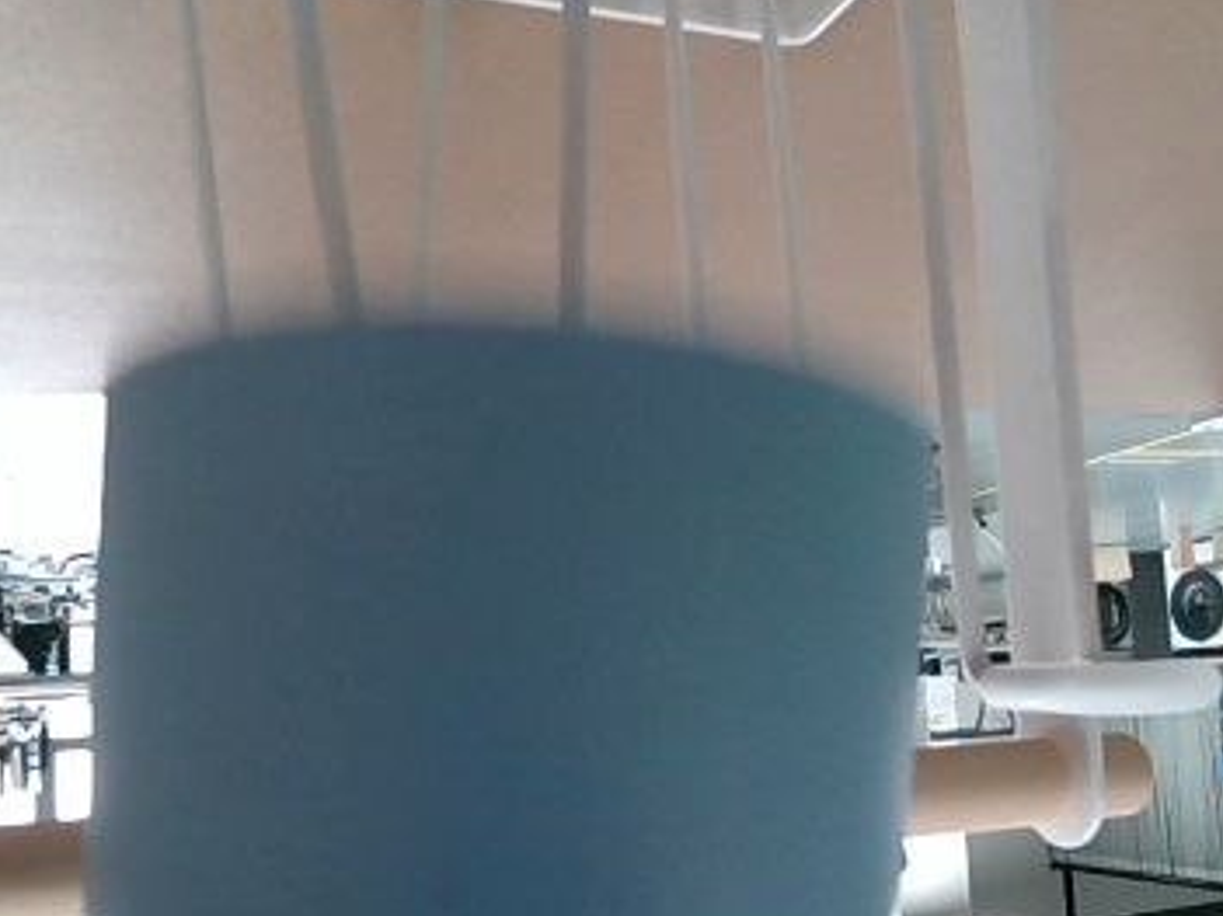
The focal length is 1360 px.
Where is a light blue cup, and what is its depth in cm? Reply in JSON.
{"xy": [506, 680], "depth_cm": 9.1}
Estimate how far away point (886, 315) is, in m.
0.524
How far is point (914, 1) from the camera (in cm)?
20.3
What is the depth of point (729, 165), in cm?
37.1
